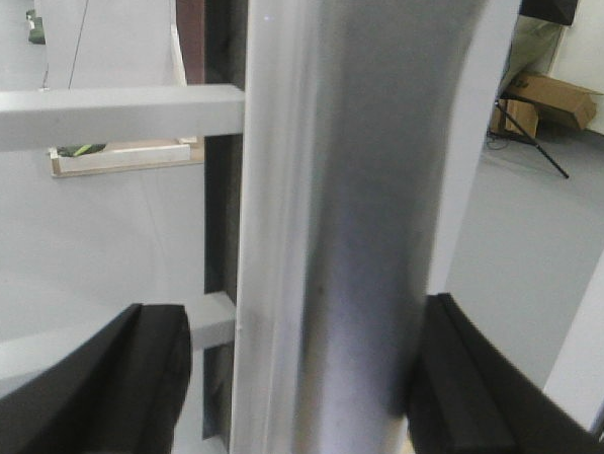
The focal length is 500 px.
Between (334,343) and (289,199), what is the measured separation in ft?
0.098

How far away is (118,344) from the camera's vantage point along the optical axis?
0.309 feet

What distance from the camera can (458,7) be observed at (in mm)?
84

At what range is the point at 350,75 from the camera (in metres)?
0.085

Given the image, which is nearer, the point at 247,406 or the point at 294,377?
the point at 294,377

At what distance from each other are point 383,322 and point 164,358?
1.65 inches

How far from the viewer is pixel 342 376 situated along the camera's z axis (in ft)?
0.334

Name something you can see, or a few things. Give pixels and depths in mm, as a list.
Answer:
- handle (367, 236): 95 mm

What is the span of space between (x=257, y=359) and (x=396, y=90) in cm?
10.2

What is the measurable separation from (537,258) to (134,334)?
6.181ft

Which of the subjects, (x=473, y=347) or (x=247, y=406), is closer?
(x=473, y=347)

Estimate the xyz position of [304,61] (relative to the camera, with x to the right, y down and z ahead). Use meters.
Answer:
(0.000, -0.030, 0.089)

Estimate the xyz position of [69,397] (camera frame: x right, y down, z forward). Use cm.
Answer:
(-3.4, 2.5, 7.5)

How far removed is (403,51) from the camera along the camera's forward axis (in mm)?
85

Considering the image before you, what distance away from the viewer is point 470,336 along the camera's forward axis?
0.324ft

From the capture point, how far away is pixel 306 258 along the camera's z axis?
9.8 centimetres

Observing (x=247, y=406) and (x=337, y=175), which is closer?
(x=337, y=175)

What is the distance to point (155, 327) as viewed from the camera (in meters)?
0.101
